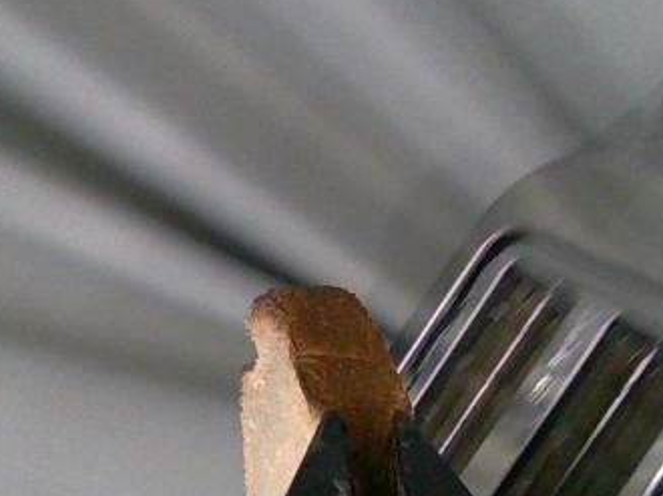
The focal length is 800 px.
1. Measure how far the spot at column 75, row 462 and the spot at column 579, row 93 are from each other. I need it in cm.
39.2 cm
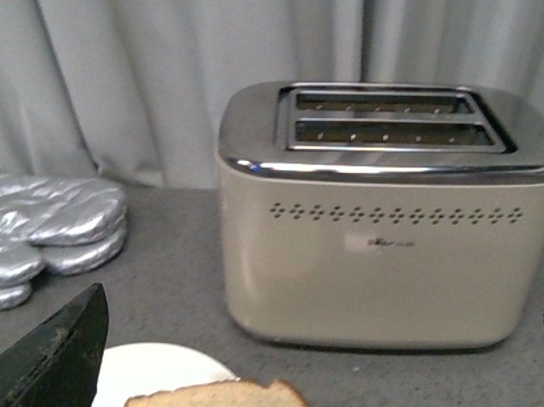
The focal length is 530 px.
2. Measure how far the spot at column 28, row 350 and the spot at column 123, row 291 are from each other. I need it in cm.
44.0 cm
